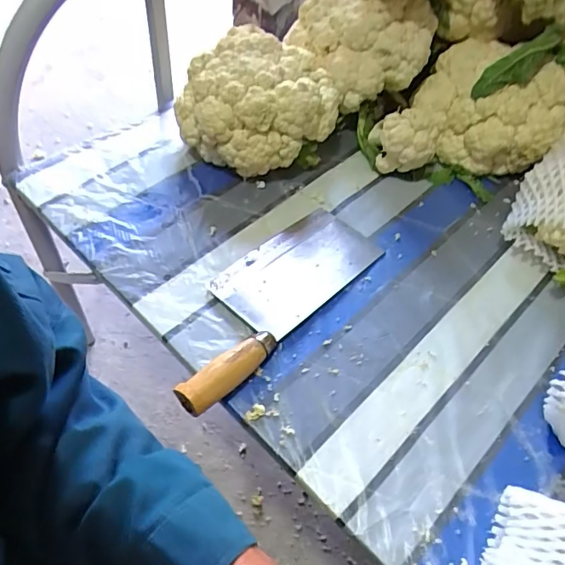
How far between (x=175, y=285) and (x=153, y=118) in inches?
10.30

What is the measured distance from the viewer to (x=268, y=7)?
1.218 meters

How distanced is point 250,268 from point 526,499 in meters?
0.317

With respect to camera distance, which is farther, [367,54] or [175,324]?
[367,54]

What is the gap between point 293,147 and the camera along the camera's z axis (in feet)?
1.901

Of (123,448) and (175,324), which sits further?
(175,324)

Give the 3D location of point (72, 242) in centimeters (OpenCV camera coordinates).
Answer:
(-22.4, -4.2, 52.9)

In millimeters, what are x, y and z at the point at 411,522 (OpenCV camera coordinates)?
(103, 191, 389)

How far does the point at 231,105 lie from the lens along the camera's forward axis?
1.796ft

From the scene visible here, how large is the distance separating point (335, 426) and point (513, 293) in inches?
10.03

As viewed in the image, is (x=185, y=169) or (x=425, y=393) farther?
(x=185, y=169)

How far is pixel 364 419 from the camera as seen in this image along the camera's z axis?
440 millimetres

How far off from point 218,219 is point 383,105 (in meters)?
0.290

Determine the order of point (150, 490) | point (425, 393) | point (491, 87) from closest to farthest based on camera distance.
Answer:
point (150, 490) < point (425, 393) < point (491, 87)

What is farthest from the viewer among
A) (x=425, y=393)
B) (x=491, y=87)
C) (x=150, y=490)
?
(x=491, y=87)

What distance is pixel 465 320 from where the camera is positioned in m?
0.515

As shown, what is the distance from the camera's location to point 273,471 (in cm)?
79.8

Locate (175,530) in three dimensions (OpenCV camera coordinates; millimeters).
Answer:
(-63, 146, 283)

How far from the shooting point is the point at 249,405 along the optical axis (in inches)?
17.19

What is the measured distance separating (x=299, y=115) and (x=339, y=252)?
154 millimetres

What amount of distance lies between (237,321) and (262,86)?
0.835 ft

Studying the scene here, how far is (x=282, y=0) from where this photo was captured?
117.6 cm

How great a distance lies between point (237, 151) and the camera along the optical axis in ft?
1.863
